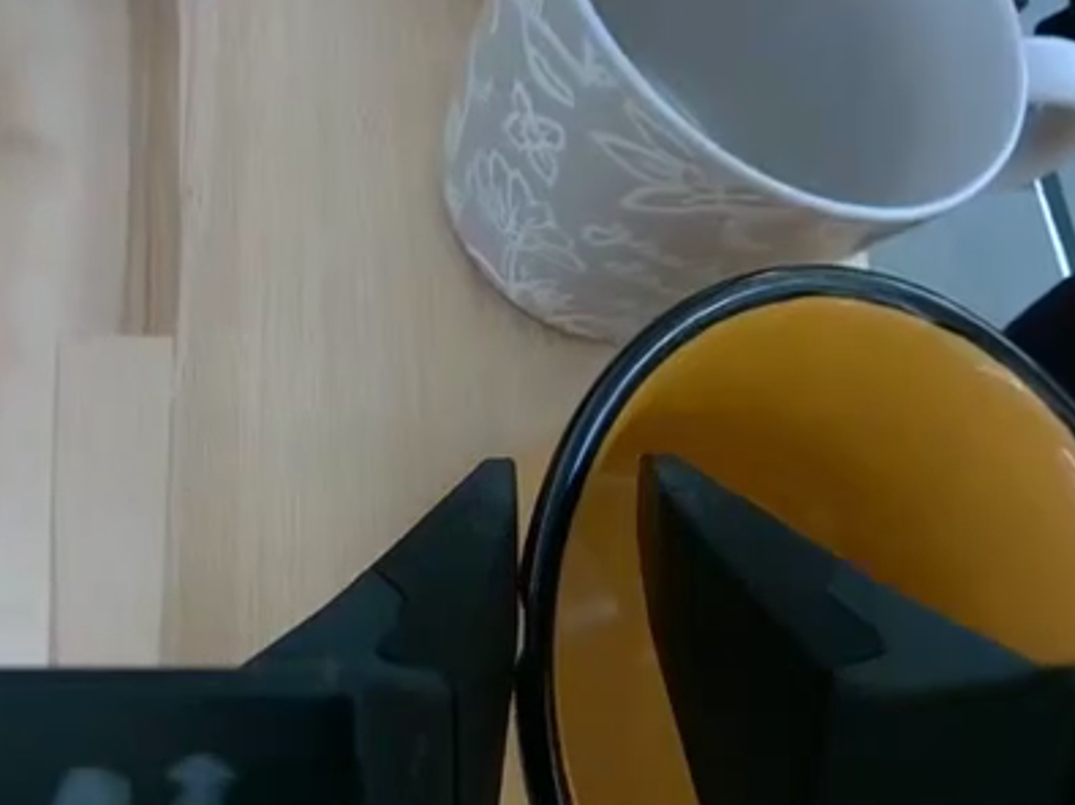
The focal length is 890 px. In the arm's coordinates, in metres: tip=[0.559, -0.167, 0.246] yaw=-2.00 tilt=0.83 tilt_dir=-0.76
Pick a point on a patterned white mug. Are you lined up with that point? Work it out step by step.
Patterned white mug: pixel (703, 91)
Going straight down, the gripper lands at: (298, 652)
Offset right in the image: about 0.059 m
Offset up in the image: about 0.116 m
Image right, in the arm's axes = (cos(yaw), sin(yaw)) = (cos(-2.00), sin(-2.00)) = (-0.416, -0.909)
Image up, in the arm's axes = (-sin(yaw), cos(yaw)) = (0.909, -0.416)
Move = offset right * image right + offset up * image up = 0.059 * (-0.416, -0.909) + 0.116 * (0.909, -0.416) = (0.081, -0.102) m
New position = tip + move = (0.559, -0.167) + (0.081, -0.102) = (0.640, -0.269) m
Length of the move = sqrt(0.081^2 + (-0.102)^2) = 0.130 m
Lined up (within 0.02 m)? 0.130 >= 0.02, so no
